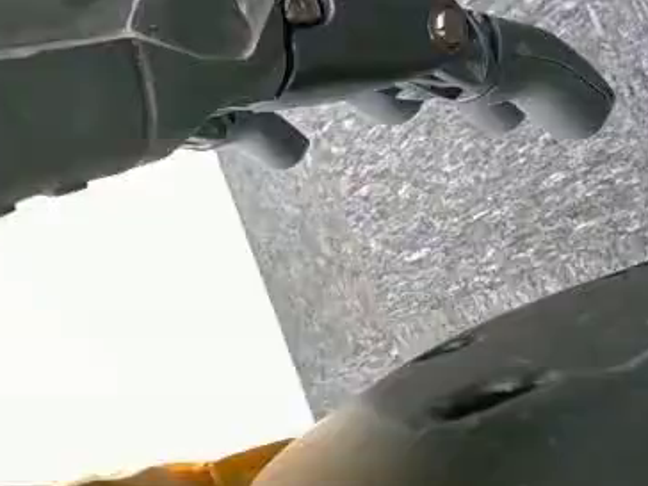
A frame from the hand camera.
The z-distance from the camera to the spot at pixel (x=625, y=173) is 0.587 meters.
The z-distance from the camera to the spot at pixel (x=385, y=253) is 0.840 meters.
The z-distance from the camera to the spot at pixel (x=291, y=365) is 1.030 meters.
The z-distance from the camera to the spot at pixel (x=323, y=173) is 0.895 meters.
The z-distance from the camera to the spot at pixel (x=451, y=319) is 0.782 meters.
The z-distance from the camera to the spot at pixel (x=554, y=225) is 0.652 meters.
